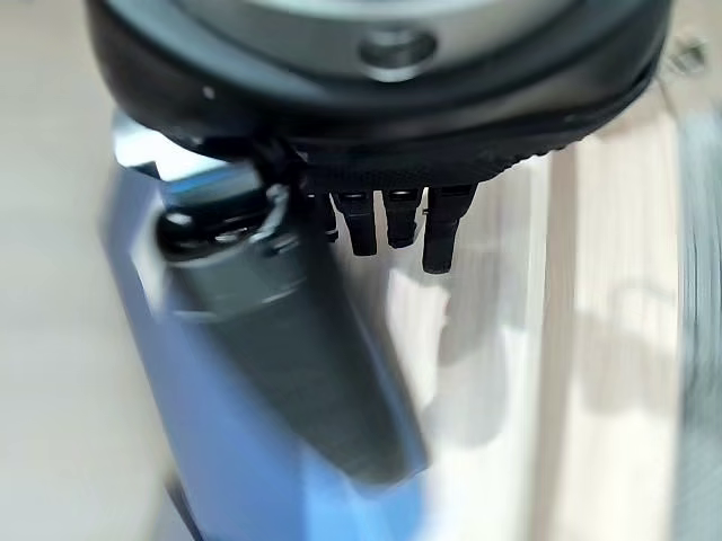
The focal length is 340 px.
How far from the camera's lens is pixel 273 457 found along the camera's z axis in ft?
0.595

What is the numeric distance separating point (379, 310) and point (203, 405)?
114 mm

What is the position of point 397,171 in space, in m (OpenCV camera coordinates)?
(0.008, -0.022, 0.068)

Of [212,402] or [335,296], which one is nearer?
[335,296]

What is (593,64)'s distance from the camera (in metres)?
0.044

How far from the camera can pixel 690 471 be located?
0.150 meters

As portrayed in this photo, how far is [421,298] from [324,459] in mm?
127

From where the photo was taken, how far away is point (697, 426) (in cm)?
15.2

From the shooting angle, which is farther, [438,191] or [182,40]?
[438,191]

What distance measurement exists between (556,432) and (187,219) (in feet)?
0.573

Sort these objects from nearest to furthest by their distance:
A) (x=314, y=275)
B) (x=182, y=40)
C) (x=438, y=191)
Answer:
(x=182, y=40) → (x=314, y=275) → (x=438, y=191)

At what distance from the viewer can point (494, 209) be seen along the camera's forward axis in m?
0.179

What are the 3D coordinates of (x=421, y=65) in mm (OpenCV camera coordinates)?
(8, -28, 44)

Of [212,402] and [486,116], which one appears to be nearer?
[486,116]

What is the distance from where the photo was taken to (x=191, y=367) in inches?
7.98

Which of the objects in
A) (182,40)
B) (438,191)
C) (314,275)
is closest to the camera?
(182,40)

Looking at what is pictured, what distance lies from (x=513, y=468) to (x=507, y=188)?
0.443ft

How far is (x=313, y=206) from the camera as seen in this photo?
2.49 inches

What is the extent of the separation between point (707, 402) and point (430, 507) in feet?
0.448

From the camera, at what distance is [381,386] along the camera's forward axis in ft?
0.271

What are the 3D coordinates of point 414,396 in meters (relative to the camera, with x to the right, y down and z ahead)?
(0.030, 0.062, 0.185)

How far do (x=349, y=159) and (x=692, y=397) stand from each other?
19.4 centimetres

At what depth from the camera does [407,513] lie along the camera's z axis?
17.4 cm
